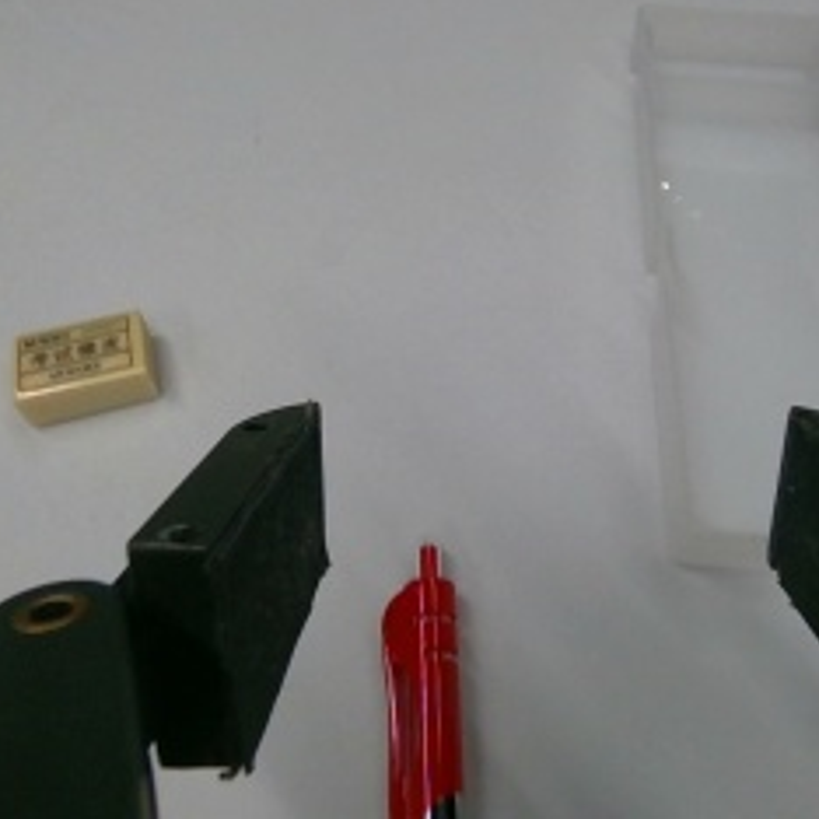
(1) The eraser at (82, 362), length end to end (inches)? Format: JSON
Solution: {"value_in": 1.3}
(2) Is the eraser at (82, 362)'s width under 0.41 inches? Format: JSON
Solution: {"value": false}
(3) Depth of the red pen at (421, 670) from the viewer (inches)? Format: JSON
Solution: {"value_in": 6.1}
